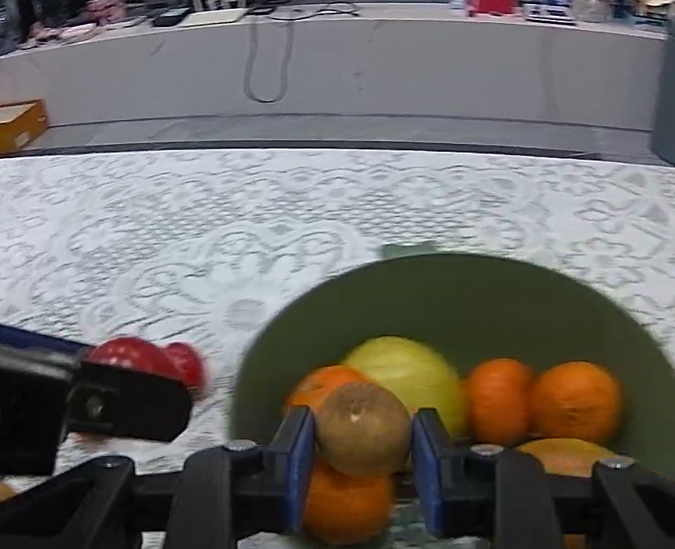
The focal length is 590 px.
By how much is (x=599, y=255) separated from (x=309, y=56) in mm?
1443

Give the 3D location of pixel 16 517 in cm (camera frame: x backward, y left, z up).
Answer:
(-7.3, 4.8, -3.5)

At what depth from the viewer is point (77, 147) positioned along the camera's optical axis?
5.971ft

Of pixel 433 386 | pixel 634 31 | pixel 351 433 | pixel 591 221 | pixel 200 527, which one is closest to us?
pixel 200 527

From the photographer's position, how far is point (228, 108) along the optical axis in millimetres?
1846

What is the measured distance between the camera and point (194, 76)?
1.802 m

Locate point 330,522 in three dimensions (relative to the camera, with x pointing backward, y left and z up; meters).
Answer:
(-0.245, 0.004, -0.108)

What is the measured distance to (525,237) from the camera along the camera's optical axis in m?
0.470

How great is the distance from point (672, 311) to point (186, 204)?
434 millimetres

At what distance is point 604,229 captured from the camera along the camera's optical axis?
0.473 m

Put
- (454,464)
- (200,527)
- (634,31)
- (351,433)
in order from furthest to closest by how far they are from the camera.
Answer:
(634,31), (351,433), (454,464), (200,527)

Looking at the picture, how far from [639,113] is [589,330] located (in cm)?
161.6

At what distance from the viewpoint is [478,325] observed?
0.316 meters

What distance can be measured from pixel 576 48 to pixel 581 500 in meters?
1.729

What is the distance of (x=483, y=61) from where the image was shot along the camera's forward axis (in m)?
1.620

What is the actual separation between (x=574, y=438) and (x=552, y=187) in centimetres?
34.5

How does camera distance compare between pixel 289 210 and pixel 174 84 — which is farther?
pixel 174 84

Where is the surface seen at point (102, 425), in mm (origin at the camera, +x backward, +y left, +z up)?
(-131, 56, -35)

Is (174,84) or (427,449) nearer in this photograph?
(427,449)

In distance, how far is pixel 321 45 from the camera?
1678mm

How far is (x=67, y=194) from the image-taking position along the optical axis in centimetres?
60.1

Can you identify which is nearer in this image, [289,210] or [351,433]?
[351,433]

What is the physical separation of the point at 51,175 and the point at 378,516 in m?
0.584
